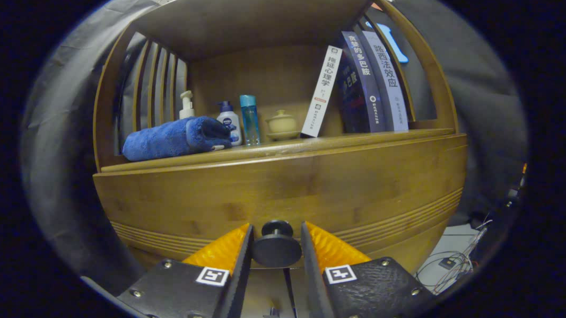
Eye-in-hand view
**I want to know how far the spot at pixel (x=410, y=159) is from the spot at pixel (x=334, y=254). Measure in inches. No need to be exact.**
5 in

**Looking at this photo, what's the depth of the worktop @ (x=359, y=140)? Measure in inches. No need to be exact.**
6 in

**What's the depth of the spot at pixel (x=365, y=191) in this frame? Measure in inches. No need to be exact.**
6 in

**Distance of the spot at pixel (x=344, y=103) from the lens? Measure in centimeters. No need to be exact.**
40 cm

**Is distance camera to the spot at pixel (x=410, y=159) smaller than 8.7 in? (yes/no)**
Yes

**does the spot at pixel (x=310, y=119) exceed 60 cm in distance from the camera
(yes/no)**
No

